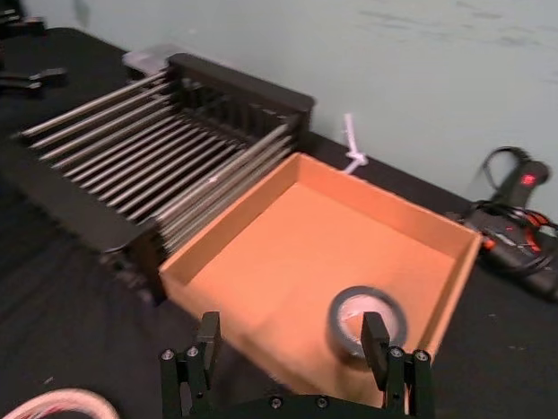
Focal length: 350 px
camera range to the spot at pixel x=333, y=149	46.7cm
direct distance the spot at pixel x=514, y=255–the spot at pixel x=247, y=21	41.8cm
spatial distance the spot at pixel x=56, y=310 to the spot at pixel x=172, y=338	10.6cm
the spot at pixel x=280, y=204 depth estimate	38.9cm
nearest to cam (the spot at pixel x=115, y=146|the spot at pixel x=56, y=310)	the spot at pixel x=56, y=310
